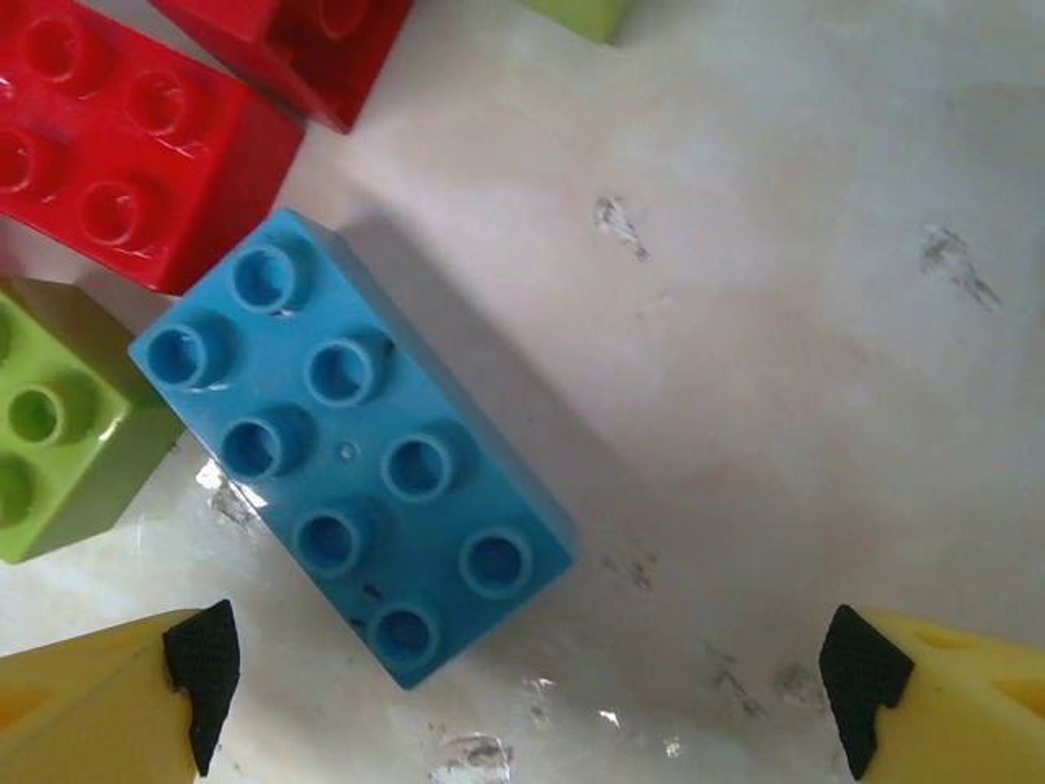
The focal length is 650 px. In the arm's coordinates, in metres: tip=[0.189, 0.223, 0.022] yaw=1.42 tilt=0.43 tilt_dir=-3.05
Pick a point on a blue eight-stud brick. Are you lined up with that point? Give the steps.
Blue eight-stud brick: pixel (351, 441)
Spot straight below the gripper: (535, 606)
Error right in the image ~ -0.024 m
Error up in the image ~ 0.030 m
Image right, in the arm's axes = (cos(yaw), sin(yaw)) = (cos(1.42), sin(1.42)) = (0.150, 0.989)
Image up, in the arm's axes = (-sin(yaw), cos(yaw)) = (-0.989, 0.150)
Move = error right * image right + error up * image up = -0.024 * (0.150, 0.989) + 0.030 * (-0.989, 0.150) = (-0.033, -0.019) m
Target = tip + move = (0.189, 0.223) + (-0.033, -0.019) = (0.156, 0.204) m
Distance to move = sqrt((-0.033)**2 + (-0.019)**2) = 0.038 m
Lined up (within 0.02 m)? 0.038 >= 0.02, so no
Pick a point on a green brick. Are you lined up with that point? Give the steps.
Green brick: pixel (49, 425)
Spot straight below the gripper: (535, 606)
Error right in the image ~ -0.071 m
Error up in the image ~ 0.032 m
Image right, in the arm's axes = (cos(yaw), sin(yaw)) = (cos(1.42), sin(1.42)) = (0.150, 0.989)
Image up, in the arm's axes = (-sin(yaw), cos(yaw)) = (-0.989, 0.150)
Move = error right * image right + error up * image up = -0.071 * (0.150, 0.989) + 0.032 * (-0.989, 0.150) = (-0.042, -0.065) m
Target = tip + move = (0.189, 0.223) + (-0.042, -0.065) = (0.147, 0.158) m
Distance to move = sqrt((-0.042)**2 + (-0.065)**2) = 0.077 m
Lined up (within 0.02 m)? 0.077 >= 0.02, so no
